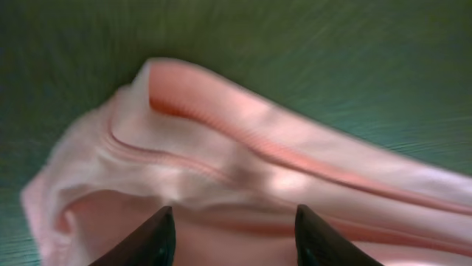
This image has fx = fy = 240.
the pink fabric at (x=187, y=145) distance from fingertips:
1.4 in
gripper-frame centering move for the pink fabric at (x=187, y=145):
0.7 in left / 1.1 in up
